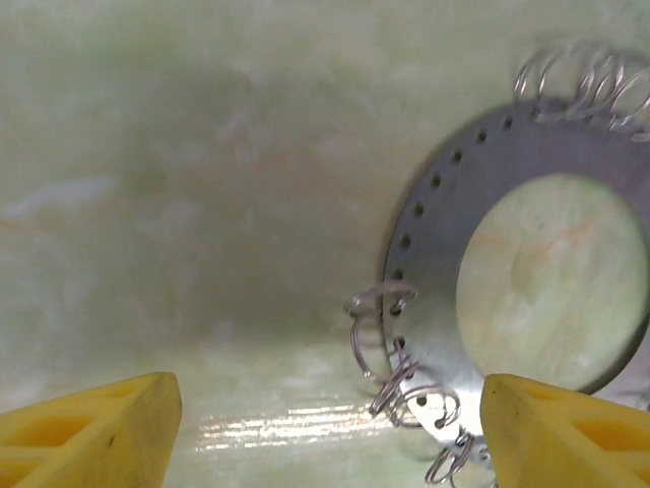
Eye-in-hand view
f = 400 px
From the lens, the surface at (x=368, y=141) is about 5.1 inches away.
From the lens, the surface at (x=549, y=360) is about 5.9 inches away.
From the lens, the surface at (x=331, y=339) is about 5.2 inches away.
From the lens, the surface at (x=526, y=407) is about 2.9 inches away.
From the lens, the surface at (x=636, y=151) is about 6.0 inches away.
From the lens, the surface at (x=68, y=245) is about 4.5 inches away.
